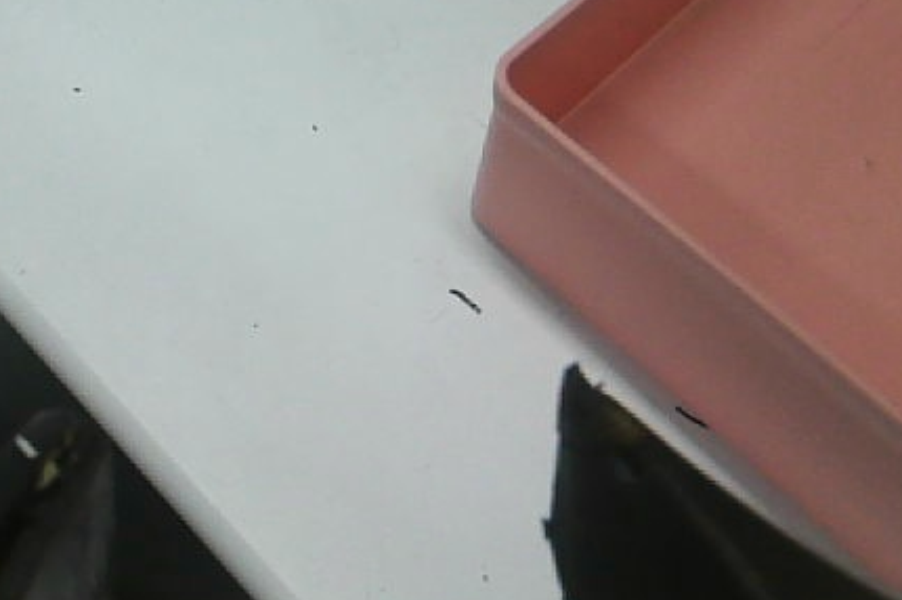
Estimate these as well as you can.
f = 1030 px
Distance of the pink bin at [735, 164] from the gripper fingertips? -> roughly 39 centimetres
